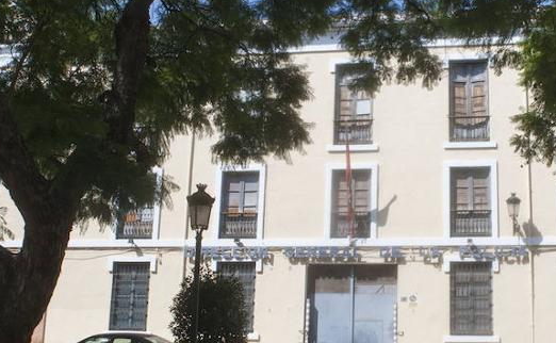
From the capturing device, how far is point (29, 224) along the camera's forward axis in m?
7.73

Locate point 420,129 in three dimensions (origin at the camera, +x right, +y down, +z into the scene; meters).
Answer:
(3.58, -1.06, 20.87)

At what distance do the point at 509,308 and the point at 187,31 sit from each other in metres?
11.5

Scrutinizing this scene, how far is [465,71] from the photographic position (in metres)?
21.1

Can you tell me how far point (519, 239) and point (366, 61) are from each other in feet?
34.3

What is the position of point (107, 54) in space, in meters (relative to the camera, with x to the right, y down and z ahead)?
(-2.20, -1.52, 11.32)

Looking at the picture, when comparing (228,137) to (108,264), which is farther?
(108,264)

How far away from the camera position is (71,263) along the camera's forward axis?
22264mm

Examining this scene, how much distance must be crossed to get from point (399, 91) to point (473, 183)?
10.1 feet

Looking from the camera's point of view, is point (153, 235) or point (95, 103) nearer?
point (95, 103)

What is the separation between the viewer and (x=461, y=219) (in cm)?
2010

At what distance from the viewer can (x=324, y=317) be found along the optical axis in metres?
20.4

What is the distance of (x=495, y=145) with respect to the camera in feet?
65.9

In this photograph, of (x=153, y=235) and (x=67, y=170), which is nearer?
(x=67, y=170)

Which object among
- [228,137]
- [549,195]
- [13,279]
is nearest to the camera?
[13,279]

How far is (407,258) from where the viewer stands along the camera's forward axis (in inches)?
787

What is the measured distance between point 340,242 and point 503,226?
13.0 ft

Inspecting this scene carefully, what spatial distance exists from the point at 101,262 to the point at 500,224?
33.1 feet

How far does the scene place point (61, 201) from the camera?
781cm

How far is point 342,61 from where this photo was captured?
21677 mm

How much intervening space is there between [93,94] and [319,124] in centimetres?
1125

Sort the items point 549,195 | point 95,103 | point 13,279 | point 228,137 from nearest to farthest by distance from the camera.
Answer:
1. point 13,279
2. point 95,103
3. point 228,137
4. point 549,195

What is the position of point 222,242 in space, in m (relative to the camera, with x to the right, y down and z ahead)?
(-1.36, 1.78, 21.38)
